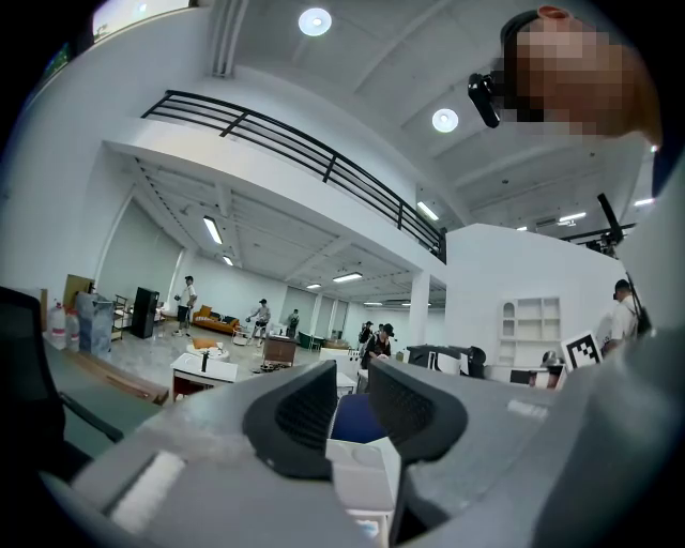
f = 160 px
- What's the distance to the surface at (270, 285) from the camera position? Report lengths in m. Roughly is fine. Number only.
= 5.5
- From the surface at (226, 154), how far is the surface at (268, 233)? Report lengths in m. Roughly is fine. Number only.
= 1.7
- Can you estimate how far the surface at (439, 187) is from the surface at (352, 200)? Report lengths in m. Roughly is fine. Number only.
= 3.2
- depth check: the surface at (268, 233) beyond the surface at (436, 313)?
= no
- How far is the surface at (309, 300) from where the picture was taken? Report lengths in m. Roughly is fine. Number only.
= 5.9
